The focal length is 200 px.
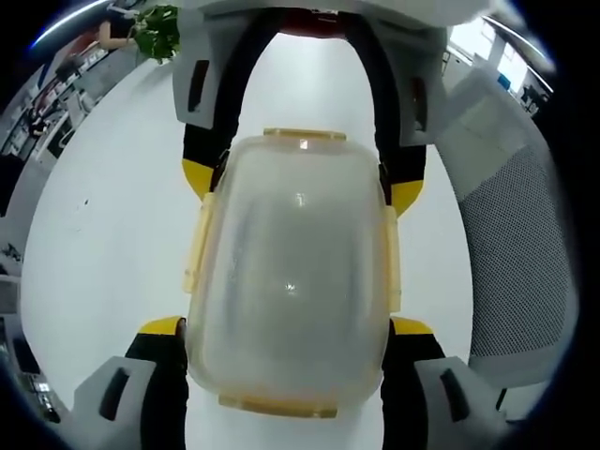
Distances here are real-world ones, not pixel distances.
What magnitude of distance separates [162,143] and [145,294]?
22.0cm

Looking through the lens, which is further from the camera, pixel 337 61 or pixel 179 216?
pixel 337 61

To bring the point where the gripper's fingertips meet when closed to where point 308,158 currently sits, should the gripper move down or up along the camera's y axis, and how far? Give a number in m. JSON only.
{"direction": "up", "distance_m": 0.104}

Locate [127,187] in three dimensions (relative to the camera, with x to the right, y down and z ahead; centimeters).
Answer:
(-24.3, -5.6, 20.9)

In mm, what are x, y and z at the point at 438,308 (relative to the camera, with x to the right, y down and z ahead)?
(143, 82, 148)

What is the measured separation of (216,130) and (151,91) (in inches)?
21.41

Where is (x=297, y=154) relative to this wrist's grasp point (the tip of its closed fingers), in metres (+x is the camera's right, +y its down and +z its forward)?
(0.005, -0.109, 0.028)

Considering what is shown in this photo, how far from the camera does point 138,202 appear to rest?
0.651ft

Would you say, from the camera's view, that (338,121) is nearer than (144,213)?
No

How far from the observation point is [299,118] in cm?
24.3

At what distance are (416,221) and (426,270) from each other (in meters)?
0.053

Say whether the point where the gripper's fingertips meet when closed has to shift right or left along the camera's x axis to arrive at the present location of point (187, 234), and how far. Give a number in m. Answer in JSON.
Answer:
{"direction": "left", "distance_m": 0.107}

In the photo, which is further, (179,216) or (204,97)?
(179,216)

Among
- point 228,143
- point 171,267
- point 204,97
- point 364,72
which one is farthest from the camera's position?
point 364,72

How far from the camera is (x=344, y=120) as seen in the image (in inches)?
9.56

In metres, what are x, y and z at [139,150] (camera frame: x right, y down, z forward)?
(-0.260, -0.128, 0.238)

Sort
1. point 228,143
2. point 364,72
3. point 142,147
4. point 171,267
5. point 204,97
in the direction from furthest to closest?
point 364,72 → point 142,147 → point 171,267 → point 228,143 → point 204,97

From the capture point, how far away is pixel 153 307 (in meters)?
0.152

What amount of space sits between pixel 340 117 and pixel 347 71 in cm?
19.5

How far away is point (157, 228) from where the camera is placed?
0.184m

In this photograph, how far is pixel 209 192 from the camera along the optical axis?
0.114 meters

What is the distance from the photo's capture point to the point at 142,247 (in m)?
0.175

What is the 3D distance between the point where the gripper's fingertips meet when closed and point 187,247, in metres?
0.119

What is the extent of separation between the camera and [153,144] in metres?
0.239

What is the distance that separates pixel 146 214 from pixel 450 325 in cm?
36.4

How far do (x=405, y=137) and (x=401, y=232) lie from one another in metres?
0.128

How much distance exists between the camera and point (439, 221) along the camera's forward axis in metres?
0.183
